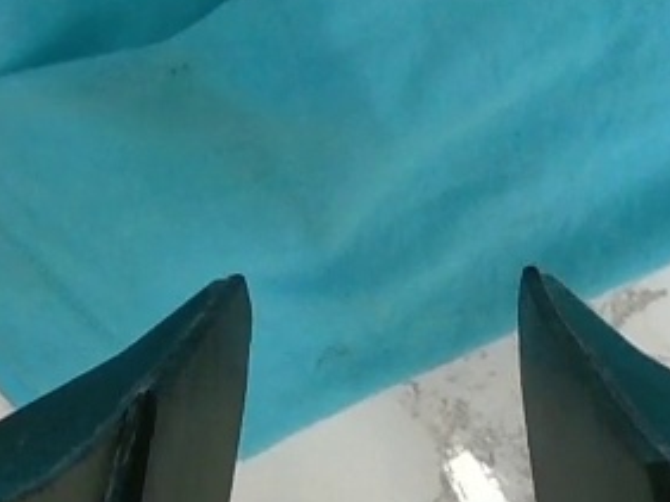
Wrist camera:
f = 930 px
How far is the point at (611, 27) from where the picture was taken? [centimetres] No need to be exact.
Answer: Approximately 19 cm.
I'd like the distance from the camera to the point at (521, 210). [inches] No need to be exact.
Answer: Approximately 8 in.
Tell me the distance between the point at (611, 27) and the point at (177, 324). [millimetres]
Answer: Approximately 117 mm.
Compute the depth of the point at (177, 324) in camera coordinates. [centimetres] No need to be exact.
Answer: Approximately 12 cm.
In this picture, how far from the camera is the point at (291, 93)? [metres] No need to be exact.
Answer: Approximately 0.19 m.
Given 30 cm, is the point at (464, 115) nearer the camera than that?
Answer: Yes.
